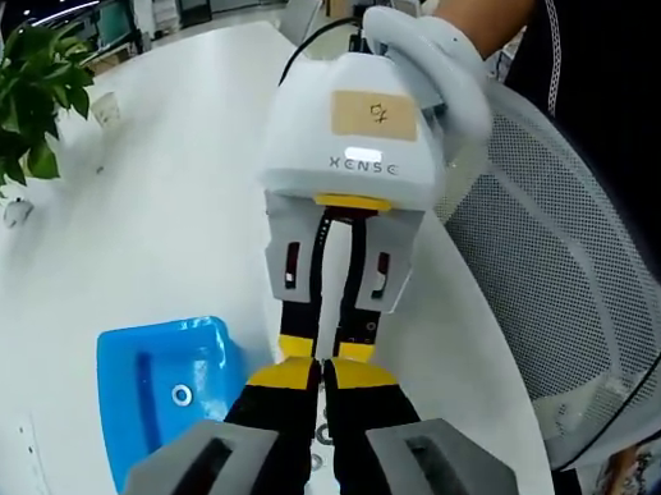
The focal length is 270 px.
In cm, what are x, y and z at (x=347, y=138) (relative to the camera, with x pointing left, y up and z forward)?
(-0.5, 3.0, 7.2)

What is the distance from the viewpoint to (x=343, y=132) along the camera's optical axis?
0.235 feet

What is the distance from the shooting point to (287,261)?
14.8 cm

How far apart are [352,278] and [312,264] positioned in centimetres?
2.6

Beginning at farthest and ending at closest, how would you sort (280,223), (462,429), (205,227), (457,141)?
(205,227) → (462,429) → (280,223) → (457,141)

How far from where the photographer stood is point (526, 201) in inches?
9.52

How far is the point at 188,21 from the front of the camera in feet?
11.25

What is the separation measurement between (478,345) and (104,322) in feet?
1.25

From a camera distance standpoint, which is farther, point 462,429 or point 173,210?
point 173,210

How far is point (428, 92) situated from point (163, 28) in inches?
247.25

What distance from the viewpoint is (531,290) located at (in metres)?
0.25

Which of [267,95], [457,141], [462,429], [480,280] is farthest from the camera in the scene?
[267,95]

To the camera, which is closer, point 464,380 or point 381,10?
point 381,10

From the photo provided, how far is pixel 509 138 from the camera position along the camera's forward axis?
0.779 feet

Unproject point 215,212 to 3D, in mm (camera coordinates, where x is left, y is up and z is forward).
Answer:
(133, 39, 291)

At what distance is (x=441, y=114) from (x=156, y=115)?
58.4cm

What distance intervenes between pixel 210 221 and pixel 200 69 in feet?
1.98

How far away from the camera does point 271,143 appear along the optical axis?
0.256 ft

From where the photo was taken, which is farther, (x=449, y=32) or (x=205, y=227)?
(x=205, y=227)

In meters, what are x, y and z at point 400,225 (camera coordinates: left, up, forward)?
(-0.038, 0.011, 0.141)

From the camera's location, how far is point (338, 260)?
262 millimetres

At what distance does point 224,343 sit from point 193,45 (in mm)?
1236

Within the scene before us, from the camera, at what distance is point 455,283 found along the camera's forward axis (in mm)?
250
